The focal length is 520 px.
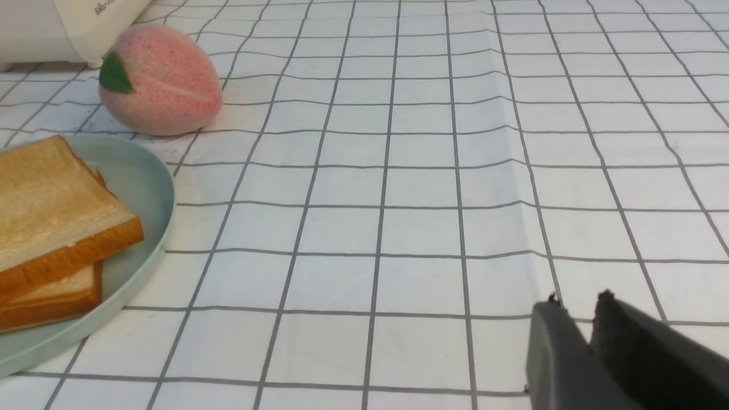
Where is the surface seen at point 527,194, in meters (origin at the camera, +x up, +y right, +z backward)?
(0.012, 0.095, -0.321)

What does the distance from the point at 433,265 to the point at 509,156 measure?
11.0 cm

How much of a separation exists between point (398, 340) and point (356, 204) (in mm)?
101

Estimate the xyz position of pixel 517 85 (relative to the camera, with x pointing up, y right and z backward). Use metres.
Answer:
(0.104, 0.115, -0.416)

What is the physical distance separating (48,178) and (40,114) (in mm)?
163

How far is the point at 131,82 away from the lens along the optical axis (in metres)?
0.337

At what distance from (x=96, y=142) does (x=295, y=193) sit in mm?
144

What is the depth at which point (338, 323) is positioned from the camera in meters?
0.259

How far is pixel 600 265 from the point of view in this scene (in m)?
0.280

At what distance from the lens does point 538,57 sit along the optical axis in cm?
44.7

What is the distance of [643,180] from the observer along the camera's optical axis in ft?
1.071

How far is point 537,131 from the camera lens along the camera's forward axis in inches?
14.58

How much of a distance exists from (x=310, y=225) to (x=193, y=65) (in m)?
0.144

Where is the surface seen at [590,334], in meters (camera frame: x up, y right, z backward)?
(-0.057, 0.101, -0.244)

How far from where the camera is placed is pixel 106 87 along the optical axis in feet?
1.119

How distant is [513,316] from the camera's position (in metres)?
0.258

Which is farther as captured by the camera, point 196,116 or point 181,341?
point 196,116

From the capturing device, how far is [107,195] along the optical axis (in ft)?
0.932

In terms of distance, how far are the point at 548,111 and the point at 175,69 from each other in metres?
0.266

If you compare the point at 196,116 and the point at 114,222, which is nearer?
the point at 114,222
